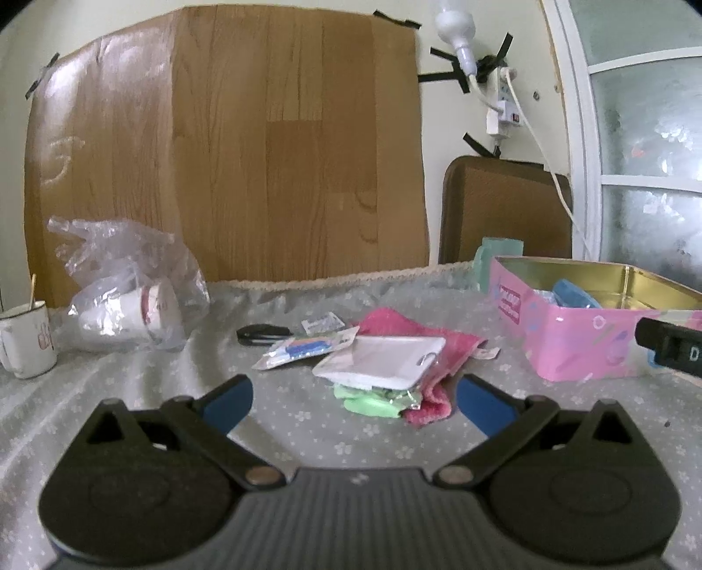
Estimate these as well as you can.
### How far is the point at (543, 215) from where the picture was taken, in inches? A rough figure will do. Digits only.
23

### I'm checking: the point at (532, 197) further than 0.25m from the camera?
yes

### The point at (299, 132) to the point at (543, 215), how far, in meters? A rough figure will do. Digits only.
0.50

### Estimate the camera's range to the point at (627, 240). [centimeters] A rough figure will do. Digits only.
51

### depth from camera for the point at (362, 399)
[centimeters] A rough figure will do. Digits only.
23

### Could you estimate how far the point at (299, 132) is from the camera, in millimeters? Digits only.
444

